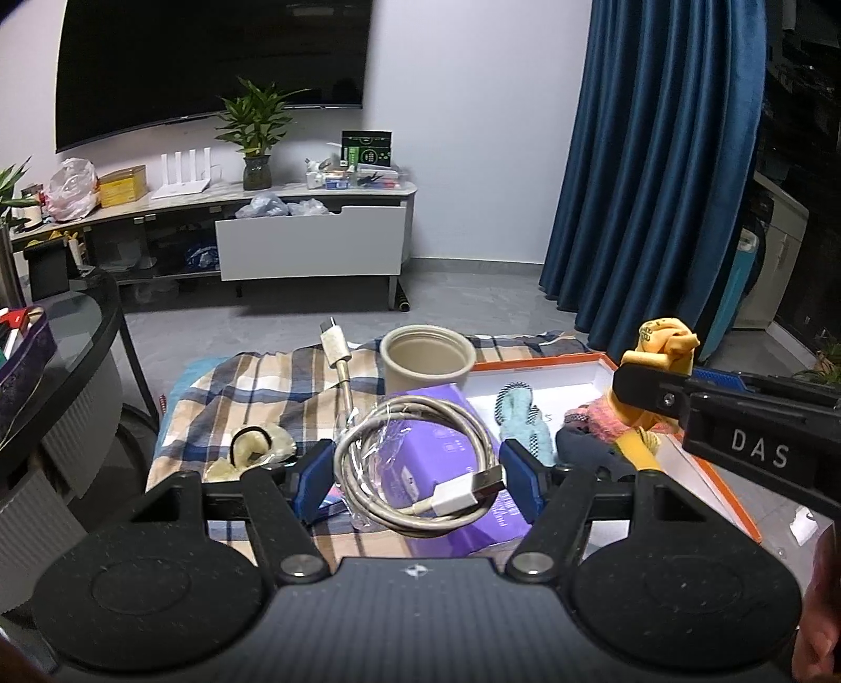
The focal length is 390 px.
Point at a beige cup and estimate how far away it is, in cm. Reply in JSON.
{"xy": [427, 362], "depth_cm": 40.9}
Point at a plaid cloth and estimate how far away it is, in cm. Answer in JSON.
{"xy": [253, 389], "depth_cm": 45.0}
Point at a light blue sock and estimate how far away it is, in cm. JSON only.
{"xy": [521, 415], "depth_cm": 40.8}
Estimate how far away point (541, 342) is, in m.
0.580
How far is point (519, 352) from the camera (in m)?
0.563
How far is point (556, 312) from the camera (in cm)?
162.9
